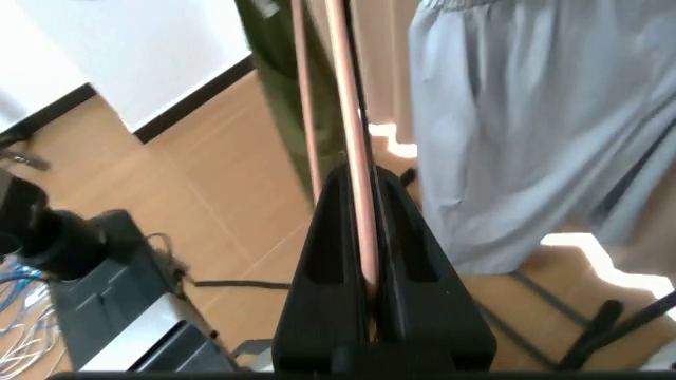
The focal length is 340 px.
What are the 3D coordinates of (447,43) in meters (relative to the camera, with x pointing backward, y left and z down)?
(-0.307, -0.102, -0.131)

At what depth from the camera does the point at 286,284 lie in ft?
4.347

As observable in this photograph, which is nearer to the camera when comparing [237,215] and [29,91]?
[237,215]

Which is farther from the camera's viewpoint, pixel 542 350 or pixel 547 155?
pixel 542 350

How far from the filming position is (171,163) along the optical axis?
6.131 feet

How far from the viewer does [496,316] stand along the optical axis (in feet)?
3.258

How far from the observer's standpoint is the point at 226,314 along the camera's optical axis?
131.4cm

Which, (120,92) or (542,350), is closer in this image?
(542,350)

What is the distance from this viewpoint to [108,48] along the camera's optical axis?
170.5cm

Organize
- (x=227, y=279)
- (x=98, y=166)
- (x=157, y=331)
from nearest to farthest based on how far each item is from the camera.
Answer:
1. (x=157, y=331)
2. (x=227, y=279)
3. (x=98, y=166)

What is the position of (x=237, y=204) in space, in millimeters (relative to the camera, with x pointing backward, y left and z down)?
(-1593, 448, 72)

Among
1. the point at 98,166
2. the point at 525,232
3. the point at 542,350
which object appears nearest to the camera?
the point at 525,232

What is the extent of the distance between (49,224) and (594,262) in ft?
4.230

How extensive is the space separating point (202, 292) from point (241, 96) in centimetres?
114.7

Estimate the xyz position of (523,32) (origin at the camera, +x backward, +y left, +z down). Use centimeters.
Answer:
(-32.0, -17.9, -14.8)

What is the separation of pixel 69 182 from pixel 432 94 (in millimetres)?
2373

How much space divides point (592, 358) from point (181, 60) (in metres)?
2.234

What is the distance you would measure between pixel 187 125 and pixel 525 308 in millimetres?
1890

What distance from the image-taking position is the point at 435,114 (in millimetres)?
368

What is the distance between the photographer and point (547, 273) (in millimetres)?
1023

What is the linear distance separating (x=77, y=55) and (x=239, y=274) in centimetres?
132.9

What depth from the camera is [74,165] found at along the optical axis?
210.0cm

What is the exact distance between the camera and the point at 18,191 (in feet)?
1.287
